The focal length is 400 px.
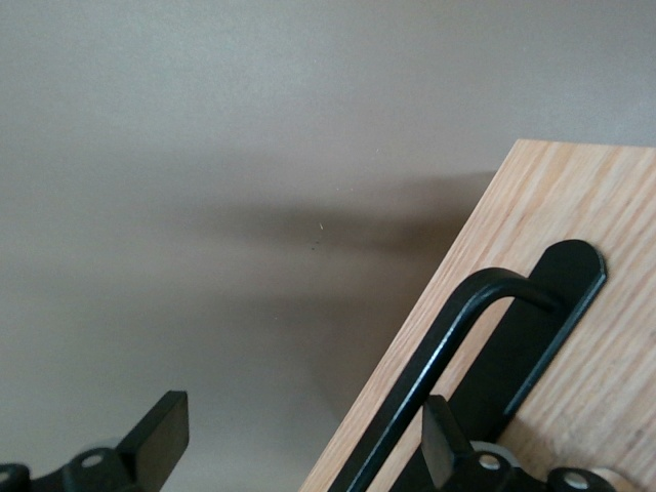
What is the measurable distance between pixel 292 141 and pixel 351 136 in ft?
0.17

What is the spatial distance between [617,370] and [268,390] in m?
0.35

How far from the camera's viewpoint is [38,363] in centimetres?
38.1

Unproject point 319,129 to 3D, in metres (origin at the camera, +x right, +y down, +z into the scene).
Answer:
(-0.010, -0.108, 0.353)

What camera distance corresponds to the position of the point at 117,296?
14.69 inches

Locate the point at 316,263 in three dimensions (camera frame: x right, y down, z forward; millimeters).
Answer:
(-14, 12, 390)

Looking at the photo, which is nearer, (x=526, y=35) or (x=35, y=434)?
(x=526, y=35)

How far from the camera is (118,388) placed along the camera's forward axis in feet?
1.32

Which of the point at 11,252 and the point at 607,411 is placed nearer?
the point at 607,411

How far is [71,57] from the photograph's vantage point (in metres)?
0.31

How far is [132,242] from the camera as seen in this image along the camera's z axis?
360mm

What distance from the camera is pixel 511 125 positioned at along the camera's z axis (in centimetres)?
37.5

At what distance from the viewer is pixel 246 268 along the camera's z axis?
38.1cm

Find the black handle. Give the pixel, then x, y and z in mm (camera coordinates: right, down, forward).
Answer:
[461, 327], at (44, 26, 134)

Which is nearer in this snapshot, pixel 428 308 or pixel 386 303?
pixel 428 308

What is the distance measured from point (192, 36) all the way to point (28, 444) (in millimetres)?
428

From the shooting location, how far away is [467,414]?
0.16 meters

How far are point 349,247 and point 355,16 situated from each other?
201 millimetres
